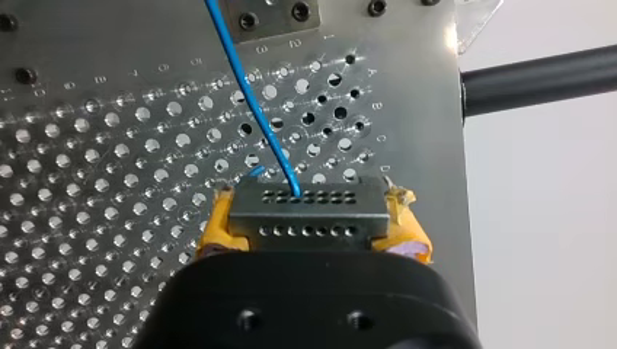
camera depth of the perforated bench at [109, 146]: 277 millimetres
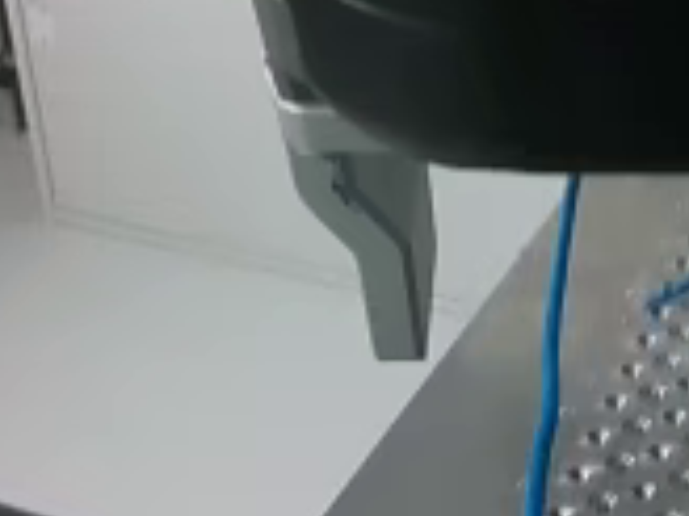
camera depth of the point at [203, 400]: 1556 millimetres
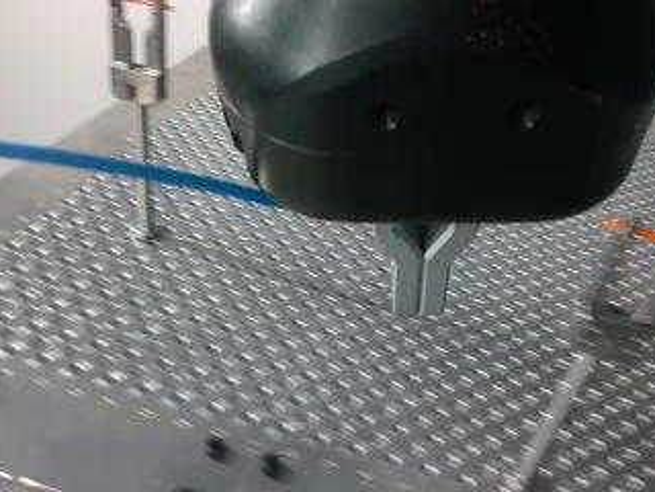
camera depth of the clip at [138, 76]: 380 millimetres
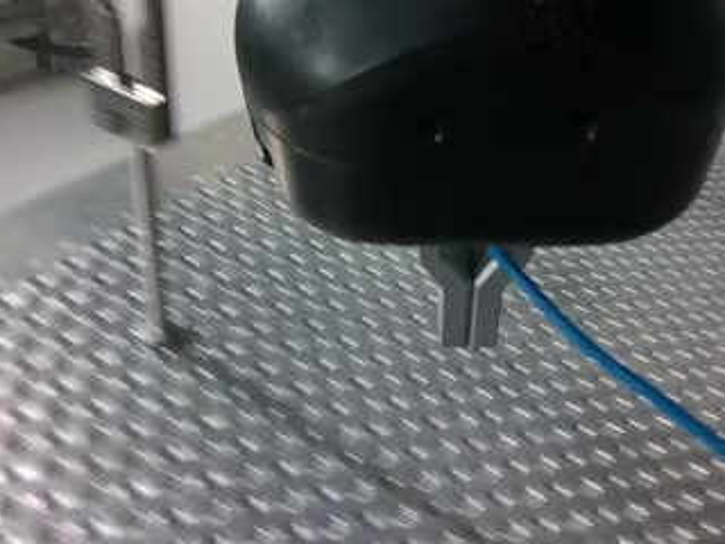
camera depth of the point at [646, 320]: 396 millimetres
